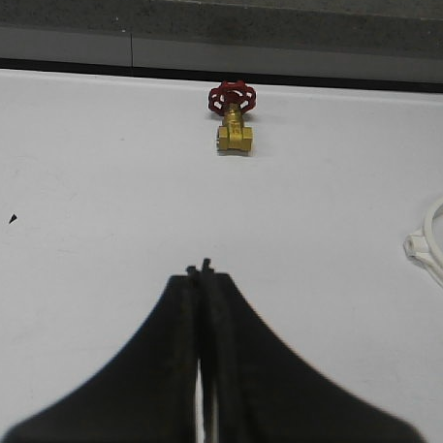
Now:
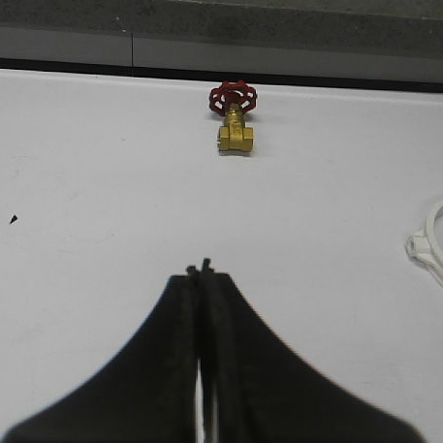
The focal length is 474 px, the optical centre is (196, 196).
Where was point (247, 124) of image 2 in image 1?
[246, 124]
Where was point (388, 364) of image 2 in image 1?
[386, 363]
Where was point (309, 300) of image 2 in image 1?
[308, 300]
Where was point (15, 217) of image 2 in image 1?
[14, 216]
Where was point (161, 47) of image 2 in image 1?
[160, 48]
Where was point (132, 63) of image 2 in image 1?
[131, 63]
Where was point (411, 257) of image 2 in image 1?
[409, 256]
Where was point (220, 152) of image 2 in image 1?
[219, 152]
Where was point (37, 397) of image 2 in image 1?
[36, 396]
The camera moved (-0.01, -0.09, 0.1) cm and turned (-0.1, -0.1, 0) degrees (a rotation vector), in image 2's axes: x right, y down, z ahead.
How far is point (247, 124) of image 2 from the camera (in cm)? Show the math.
Same point in image 1: (246, 124)
Lens distortion: small
Without the rotation = (246, 124) rotated by (0.1, 0.1, 0) degrees = (247, 123)
Disparity in y = 123 - 124 = -1 px, too small to triangulate
Estimated depth ≈ 52.8 cm
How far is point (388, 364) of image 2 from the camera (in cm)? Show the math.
Same point in image 1: (386, 363)
Lens distortion: small
Without the rotation = (386, 363) rotated by (0.1, 0.1, 0) degrees = (387, 362)
Disparity in y = 362 - 364 = -2 px, too small to triangulate
Estimated depth ≈ 34.2 cm
